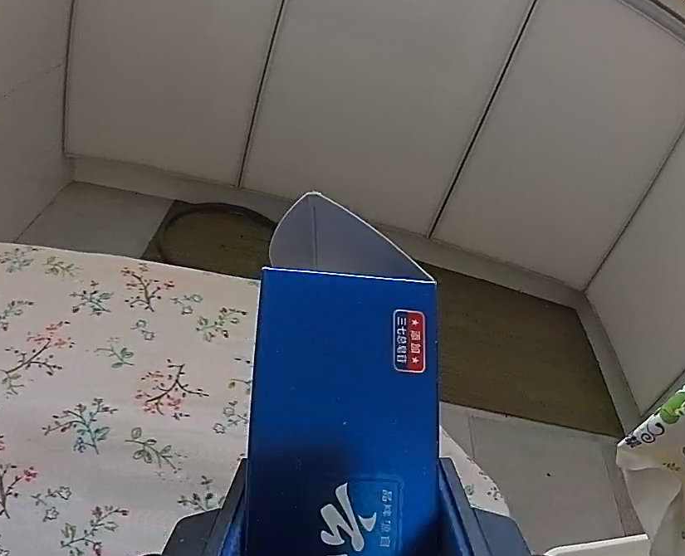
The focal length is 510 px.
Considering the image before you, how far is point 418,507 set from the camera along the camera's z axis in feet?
0.304

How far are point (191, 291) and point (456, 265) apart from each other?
767mm

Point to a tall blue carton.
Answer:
(346, 455)

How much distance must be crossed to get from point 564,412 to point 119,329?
0.812 metres

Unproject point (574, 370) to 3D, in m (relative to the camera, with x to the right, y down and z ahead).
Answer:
(0.493, 0.185, 1.000)

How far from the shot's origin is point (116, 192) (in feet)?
3.440

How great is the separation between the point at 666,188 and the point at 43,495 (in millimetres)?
1112

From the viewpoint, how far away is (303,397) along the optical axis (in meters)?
0.099

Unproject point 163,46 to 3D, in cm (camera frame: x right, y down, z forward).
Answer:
(-32.4, -43.4, 83.6)

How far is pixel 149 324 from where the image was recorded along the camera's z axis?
1.385 feet

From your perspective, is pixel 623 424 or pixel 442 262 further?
pixel 442 262

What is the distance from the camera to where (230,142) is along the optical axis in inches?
37.67

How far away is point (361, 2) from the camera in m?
0.786

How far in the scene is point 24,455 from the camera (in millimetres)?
297

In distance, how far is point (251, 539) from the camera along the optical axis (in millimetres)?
87

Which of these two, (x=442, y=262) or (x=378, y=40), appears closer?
(x=378, y=40)

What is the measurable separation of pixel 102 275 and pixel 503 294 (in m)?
0.912
